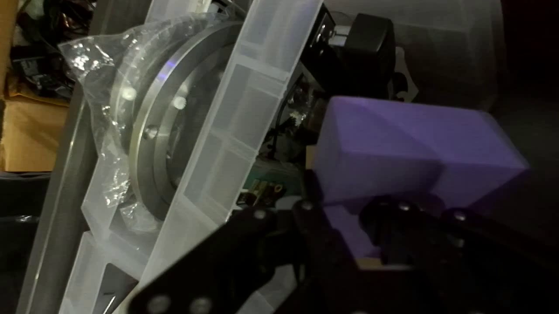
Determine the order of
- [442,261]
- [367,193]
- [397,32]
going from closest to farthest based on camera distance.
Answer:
[442,261]
[367,193]
[397,32]

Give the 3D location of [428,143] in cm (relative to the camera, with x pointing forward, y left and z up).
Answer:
(12.7, -5.9, 0.5)

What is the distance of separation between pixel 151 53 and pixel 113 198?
129 millimetres

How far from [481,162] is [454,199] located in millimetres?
22

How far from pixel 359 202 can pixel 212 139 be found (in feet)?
0.352

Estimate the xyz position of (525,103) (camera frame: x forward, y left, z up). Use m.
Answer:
(0.337, -0.258, 0.056)

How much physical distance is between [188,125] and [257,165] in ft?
0.206

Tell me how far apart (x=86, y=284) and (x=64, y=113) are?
322 millimetres

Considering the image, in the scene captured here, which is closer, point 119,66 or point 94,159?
point 119,66

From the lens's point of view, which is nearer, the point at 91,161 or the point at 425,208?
the point at 425,208

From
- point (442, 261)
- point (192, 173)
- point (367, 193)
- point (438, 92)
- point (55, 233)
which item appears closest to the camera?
point (442, 261)

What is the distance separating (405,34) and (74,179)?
317 millimetres

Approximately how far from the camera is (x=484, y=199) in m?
0.135

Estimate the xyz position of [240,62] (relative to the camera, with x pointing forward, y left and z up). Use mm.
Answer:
(198, 24, 59)

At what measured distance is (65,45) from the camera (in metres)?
0.187

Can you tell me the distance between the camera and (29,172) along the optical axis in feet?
1.695

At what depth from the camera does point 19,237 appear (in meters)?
0.550

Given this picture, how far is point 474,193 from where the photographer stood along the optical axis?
132 millimetres

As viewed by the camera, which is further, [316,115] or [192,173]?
[316,115]

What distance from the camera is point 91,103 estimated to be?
22.0 centimetres

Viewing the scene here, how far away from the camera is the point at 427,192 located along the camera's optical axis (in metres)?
0.133

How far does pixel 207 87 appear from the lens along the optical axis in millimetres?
249

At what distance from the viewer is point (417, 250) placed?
3.76 inches
